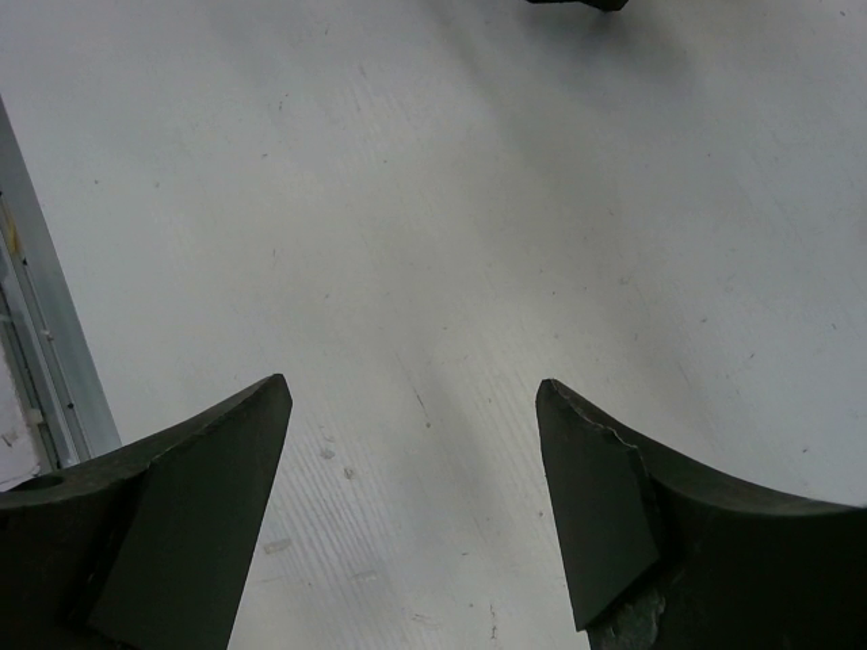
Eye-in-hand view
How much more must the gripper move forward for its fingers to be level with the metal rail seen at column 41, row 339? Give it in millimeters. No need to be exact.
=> 105 millimetres.
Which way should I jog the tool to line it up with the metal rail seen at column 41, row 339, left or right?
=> Left.
